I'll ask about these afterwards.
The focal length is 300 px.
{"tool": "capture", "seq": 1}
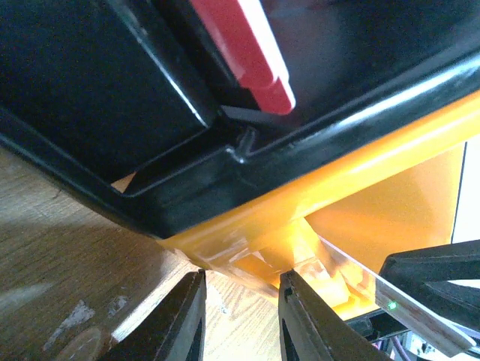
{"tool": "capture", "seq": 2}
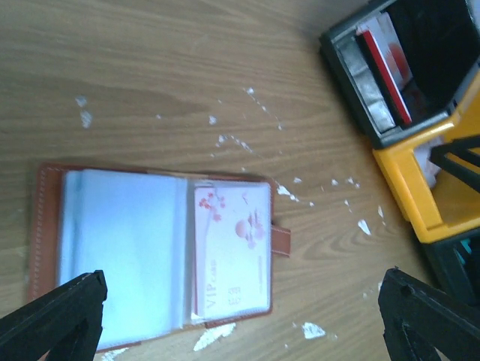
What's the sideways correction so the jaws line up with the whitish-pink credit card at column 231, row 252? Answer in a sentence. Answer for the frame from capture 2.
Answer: The left/right displacement of the whitish-pink credit card at column 231, row 252 relative to the tool tip is 0.6cm left.
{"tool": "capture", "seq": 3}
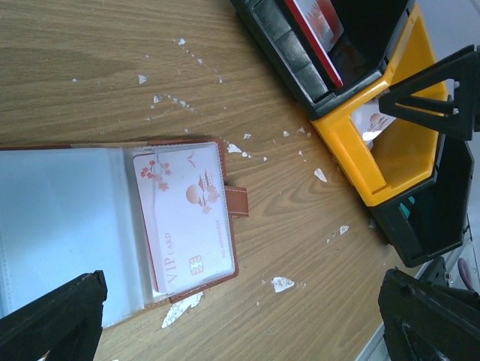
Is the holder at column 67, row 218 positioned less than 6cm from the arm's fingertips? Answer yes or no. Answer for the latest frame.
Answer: no
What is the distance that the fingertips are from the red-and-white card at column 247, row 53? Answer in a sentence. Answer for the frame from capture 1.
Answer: The straight-line distance between the gripper tips and the red-and-white card at column 247, row 53 is 7.9cm.
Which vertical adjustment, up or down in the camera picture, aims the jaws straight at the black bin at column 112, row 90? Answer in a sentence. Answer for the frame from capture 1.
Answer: In image space, the end effector points at the black bin at column 112, row 90 after moving up.
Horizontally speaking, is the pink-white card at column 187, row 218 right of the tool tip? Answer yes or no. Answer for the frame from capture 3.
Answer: no
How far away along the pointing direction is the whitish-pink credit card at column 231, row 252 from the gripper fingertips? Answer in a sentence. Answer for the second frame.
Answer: The fingertips would draw even with the whitish-pink credit card at column 231, row 252 after a forward move of 9.2cm.
